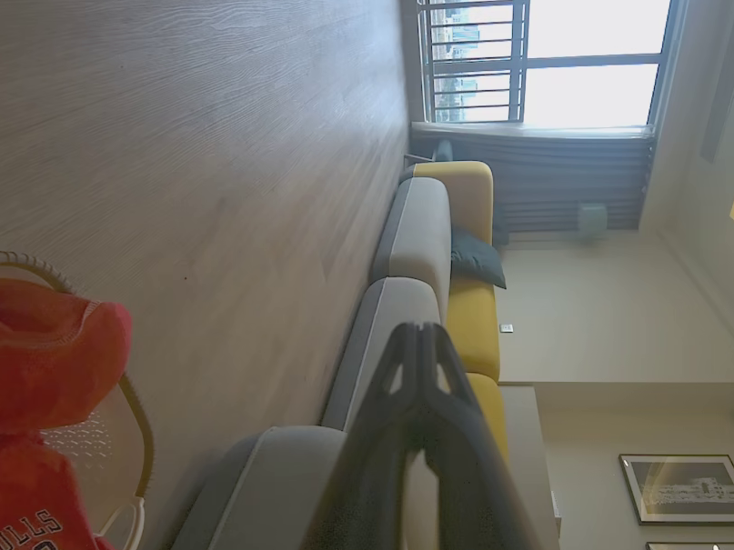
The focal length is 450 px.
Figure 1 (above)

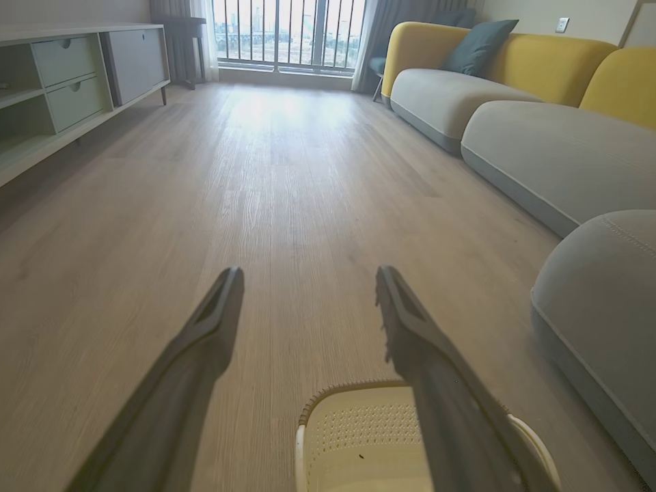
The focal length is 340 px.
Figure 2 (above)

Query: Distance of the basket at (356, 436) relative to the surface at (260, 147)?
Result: 1.56 meters
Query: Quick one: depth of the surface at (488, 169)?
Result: 1.56 meters
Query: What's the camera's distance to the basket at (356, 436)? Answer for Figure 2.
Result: 0.53 meters
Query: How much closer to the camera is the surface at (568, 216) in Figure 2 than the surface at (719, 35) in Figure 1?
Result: 1.88 meters
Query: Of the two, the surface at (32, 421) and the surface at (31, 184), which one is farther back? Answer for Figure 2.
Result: the surface at (31, 184)
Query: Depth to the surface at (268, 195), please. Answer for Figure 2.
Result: 1.31 meters
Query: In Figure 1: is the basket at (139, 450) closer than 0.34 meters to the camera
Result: no
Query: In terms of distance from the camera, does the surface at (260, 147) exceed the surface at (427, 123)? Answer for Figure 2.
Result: no
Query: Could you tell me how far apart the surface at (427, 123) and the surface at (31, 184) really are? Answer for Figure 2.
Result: 2.06 meters
